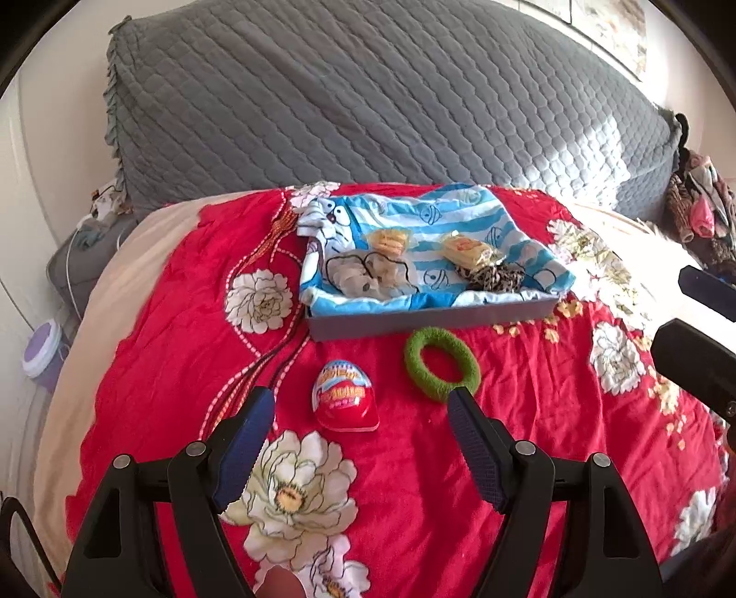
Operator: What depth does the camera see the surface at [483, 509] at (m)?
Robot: In camera coordinates, the surface at [483, 509] has a depth of 0.173 meters.
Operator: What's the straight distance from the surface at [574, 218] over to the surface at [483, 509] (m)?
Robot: The distance of the surface at [574, 218] from the surface at [483, 509] is about 0.610 meters.
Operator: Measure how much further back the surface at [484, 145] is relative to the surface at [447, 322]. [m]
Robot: In this image, the surface at [484, 145] is behind the surface at [447, 322] by roughly 0.278 meters.
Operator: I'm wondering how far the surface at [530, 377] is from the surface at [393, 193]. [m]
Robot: From the surface at [393, 193] to the surface at [530, 377] it is 0.415 meters.
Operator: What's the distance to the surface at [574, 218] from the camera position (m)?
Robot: From the lens, the surface at [574, 218] is about 0.478 meters away.
